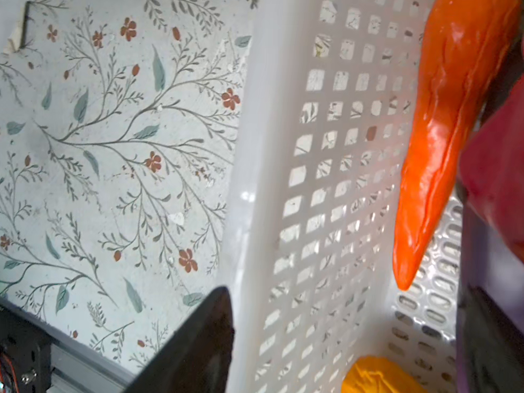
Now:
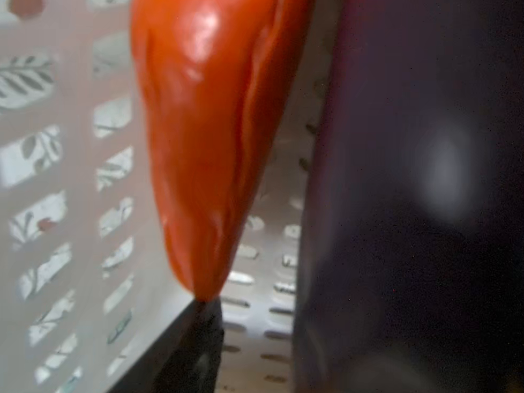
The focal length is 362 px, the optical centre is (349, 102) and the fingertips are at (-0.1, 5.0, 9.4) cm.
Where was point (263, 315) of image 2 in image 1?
[423, 313]
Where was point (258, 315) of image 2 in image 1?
[420, 312]
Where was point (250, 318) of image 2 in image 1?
[416, 314]
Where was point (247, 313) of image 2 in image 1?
[415, 310]
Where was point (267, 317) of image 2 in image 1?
[425, 314]
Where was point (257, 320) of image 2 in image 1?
[420, 316]
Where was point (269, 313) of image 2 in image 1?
[426, 312]
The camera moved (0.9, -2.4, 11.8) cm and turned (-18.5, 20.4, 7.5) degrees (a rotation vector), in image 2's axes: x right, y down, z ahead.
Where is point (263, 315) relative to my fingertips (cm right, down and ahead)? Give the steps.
Match in image 1: (423, 313)
Lens distortion: small
With the camera's turn undone = (423, 313) rotated by (18.5, -20.4, -7.5) degrees = (307, 173)
Shift in y = 173 - 315 = -142 px
Pixels from centre = 173 - 102 = 71 px
Depth = (focal length × move down - pixels from centre × move ahead) / shift = (362 × (-2.4) - 71 × 11.8) / (-142) = (-868.8 - 837.8) / (-142) = -1706.6 / (-142) = 12.0 cm
Right of the camera ≈ -2.8 cm
Down from the camera ≈ 6.6 cm
Offset = (right, down, depth) - fingertips = (-2.8, 6.6, 12.0) - (-0.1, 5.0, 9.4) = (-2.7, 1.6, 2.6) cm
Between the fingers? no
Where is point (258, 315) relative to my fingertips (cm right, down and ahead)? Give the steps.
Match in image 1: (420, 312)
Lens distortion: small
With the camera's turn undone = (420, 312) rotated by (18.5, -20.4, -7.5) degrees = (305, 173)
Shift in y = 173 - 315 = -142 px
Pixels from centre = 173 - 102 = 71 px
Depth = (focal length × move down - pixels from centre × move ahead) / shift = (362 × (-2.4) - 71 × 11.8) / (-142) = (-868.8 - 837.8) / (-142) = -1706.6 / (-142) = 12.0 cm
Right of the camera ≈ -3.0 cm
Down from the camera ≈ 6.6 cm
Offset = (right, down, depth) - fingertips = (-3.0, 6.6, 12.0) - (-0.1, 5.0, 9.4) = (-2.9, 1.6, 2.6) cm
Between the fingers? no
